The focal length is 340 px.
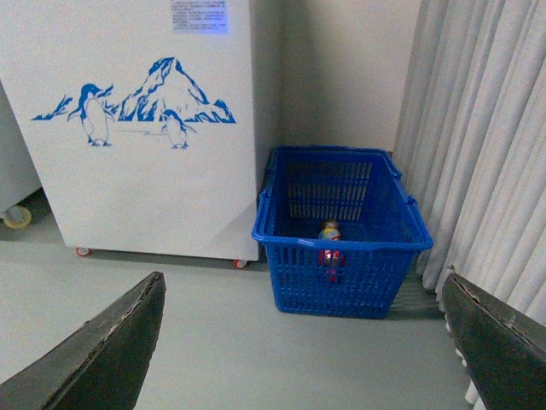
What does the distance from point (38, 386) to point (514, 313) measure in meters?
0.102

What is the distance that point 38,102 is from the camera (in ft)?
2.272

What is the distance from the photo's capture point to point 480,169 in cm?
61.4

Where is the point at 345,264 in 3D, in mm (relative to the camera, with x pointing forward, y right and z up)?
(703, 148, -114)

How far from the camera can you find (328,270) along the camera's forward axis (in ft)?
2.347

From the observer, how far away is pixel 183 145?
0.717 meters

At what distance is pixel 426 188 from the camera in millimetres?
887

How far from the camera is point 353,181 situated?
1.003 meters

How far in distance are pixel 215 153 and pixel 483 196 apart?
524mm

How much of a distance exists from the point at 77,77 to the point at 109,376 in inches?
29.29

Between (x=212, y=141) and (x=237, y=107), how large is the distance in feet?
0.298

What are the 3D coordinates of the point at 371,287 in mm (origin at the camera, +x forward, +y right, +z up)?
(729, 211, -168)

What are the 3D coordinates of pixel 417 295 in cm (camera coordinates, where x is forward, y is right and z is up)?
(84.3, 36.0, -21.6)

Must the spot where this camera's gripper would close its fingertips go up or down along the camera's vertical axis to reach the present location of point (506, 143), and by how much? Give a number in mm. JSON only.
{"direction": "up", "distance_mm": 128}

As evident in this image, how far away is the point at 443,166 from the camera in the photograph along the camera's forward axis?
79.3 cm

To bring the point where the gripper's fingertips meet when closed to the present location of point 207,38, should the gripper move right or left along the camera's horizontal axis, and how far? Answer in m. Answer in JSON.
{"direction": "left", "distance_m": 0.125}

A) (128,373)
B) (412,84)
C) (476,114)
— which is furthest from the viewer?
(412,84)

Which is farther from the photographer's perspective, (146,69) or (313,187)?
(313,187)

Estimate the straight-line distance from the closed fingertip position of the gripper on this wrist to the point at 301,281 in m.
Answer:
0.659

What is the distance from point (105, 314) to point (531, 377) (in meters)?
0.095

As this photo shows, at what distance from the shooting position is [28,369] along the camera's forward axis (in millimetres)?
65

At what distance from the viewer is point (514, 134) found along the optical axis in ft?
1.737

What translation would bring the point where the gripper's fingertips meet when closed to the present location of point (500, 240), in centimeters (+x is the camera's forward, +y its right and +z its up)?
(45.7, 36.8, -2.9)

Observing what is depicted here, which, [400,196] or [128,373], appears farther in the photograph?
[400,196]

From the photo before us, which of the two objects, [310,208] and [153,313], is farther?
[310,208]

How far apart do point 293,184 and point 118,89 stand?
21.16 inches

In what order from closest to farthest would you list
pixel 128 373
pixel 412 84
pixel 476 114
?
pixel 128 373 → pixel 476 114 → pixel 412 84
